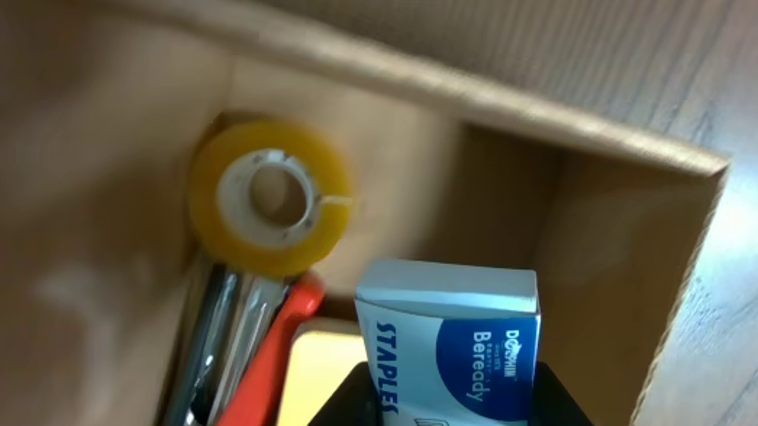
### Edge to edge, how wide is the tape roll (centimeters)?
Best guess: 5.4 centimetres.

